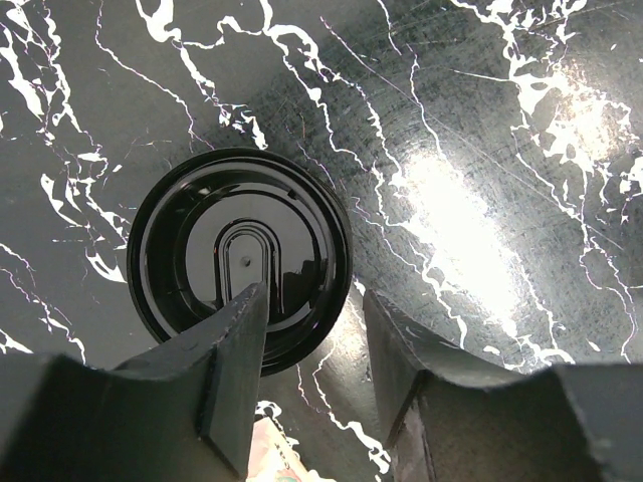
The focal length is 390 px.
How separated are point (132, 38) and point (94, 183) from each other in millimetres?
85

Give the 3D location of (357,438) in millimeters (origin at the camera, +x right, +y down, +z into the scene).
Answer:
(25, 140, 281)

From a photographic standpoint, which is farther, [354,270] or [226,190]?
[354,270]

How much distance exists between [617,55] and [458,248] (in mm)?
136

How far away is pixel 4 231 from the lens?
241mm

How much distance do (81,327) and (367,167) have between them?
21.4 centimetres

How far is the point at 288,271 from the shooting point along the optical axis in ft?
0.53

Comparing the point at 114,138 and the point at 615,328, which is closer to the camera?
the point at 114,138

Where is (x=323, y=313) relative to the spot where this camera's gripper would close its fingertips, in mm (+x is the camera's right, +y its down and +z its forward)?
(2, 9, 9)

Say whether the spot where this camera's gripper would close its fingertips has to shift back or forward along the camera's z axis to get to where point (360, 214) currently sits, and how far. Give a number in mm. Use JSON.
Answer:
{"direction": "forward", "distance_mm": 89}

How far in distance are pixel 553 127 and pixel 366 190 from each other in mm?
114

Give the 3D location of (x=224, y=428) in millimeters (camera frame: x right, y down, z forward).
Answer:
(-21, 39, 82)

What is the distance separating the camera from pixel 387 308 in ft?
0.38

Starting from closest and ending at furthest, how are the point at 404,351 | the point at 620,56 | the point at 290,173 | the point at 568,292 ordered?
the point at 404,351
the point at 290,173
the point at 620,56
the point at 568,292

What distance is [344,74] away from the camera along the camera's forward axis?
0.22 m

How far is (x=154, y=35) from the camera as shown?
0.697ft

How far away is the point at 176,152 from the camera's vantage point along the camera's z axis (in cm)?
22.9

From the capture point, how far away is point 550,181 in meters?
0.23

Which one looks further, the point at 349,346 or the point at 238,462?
the point at 349,346

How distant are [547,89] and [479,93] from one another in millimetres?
38

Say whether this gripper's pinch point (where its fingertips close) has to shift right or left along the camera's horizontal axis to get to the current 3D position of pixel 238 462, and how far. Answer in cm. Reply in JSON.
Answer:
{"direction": "left", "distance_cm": 1.9}

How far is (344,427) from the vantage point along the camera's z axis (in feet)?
0.91

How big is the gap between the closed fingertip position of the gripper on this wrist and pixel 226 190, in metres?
0.06

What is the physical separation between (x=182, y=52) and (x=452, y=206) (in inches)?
7.02

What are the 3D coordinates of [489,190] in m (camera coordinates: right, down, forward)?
(0.100, -0.033, 0.235)

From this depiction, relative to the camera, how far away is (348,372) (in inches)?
10.51

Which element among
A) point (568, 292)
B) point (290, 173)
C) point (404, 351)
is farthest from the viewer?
point (568, 292)
